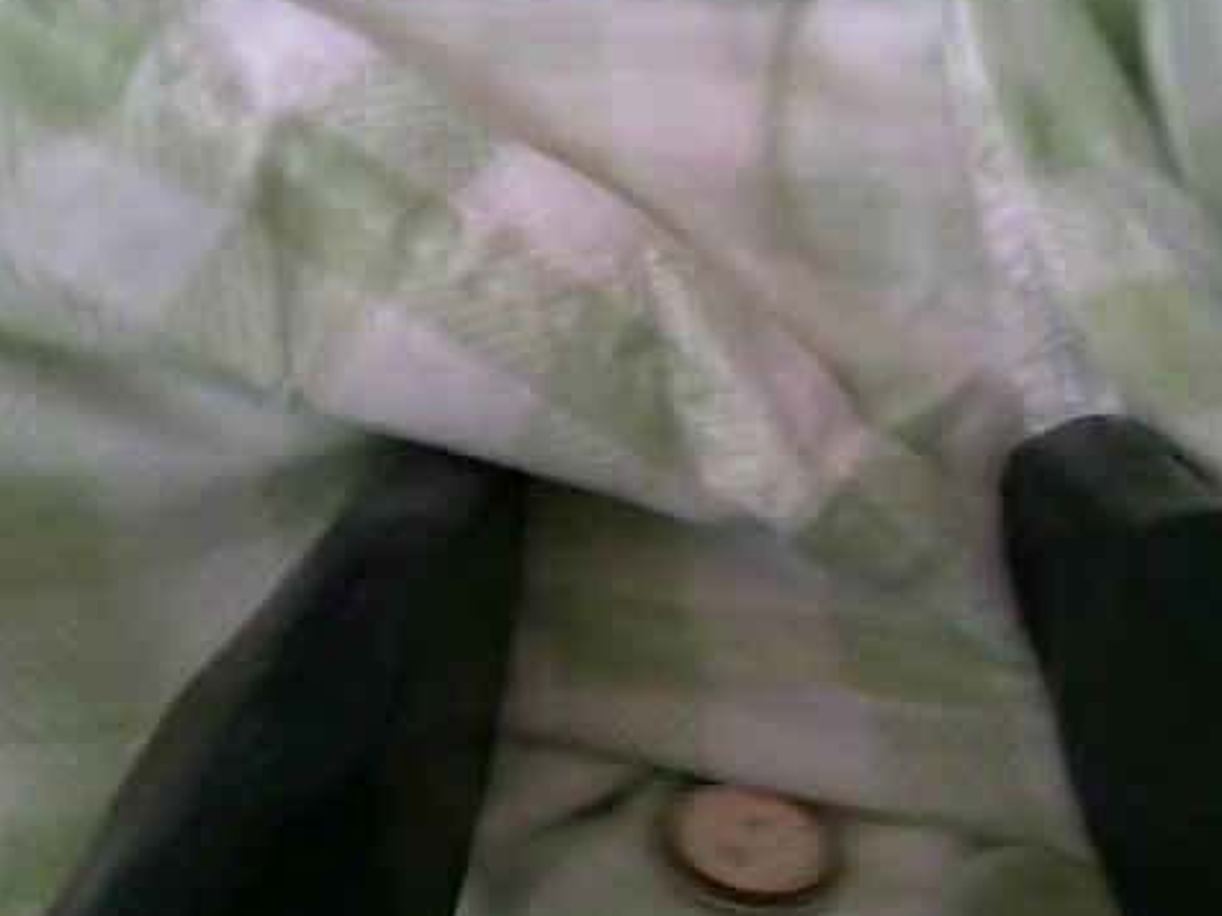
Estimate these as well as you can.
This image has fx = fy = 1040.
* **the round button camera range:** 87 millimeters.
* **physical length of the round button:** 15 millimeters.
